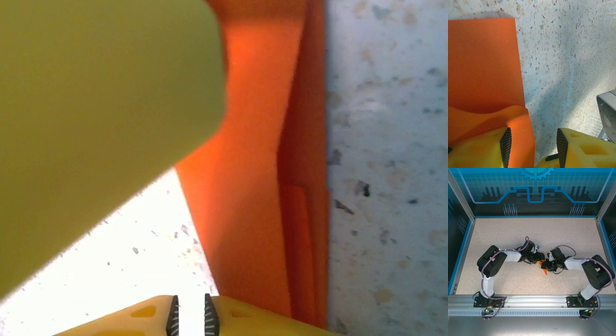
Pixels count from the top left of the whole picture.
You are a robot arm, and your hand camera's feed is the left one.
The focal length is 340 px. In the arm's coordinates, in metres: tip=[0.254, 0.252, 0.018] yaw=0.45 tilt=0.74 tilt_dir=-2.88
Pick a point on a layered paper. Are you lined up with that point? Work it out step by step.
Layered paper: at (255, 191)
Where the gripper would land, going straight down: (218, 292)
Error right in the image ≈ 0.013 m
Error up in the image ≈ 0.036 m
Image right, in the arm's axes = (cos(yaw), sin(yaw)) = (cos(0.45), sin(0.45)) = (0.900, 0.435)
Image up, in the arm's axes = (-sin(yaw), cos(yaw)) = (-0.435, 0.900)
Move = error right * image right + error up * image up = 0.013 * (0.900, 0.435) + 0.036 * (-0.435, 0.900) = (-0.004, 0.038) m
Target = tip + move = (0.254, 0.252) + (-0.004, 0.038) = (0.250, 0.290) m
Distance to move = sqrt((-0.004)^2 + 0.038^2) = 0.038 m
Lined up (within 0.02 m)? 0.038 >= 0.02, so no
